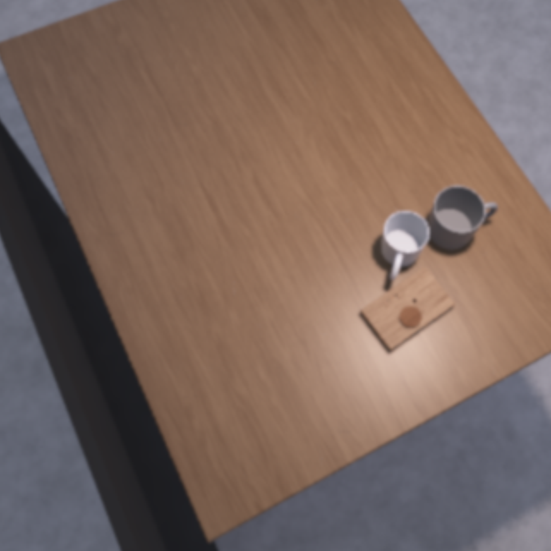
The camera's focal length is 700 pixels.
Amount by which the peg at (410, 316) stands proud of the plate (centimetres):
0.6
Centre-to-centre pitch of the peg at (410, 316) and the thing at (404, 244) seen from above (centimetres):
12.9
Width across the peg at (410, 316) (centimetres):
3.6
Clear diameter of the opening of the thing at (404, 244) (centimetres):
7.1
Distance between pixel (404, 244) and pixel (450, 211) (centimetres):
10.7
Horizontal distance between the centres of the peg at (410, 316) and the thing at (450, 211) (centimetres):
18.5
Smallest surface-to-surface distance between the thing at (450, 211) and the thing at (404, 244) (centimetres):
1.7
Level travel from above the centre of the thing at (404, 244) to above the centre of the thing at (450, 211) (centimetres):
9.6
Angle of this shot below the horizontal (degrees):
69
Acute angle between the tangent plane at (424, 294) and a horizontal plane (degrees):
1
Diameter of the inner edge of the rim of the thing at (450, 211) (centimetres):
8.2
